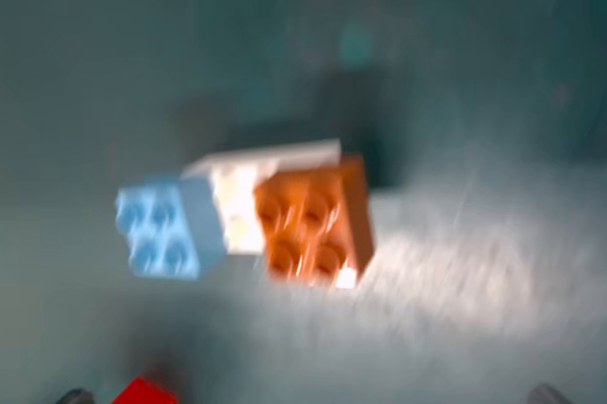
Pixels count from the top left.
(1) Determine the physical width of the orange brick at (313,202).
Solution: about 34 millimetres
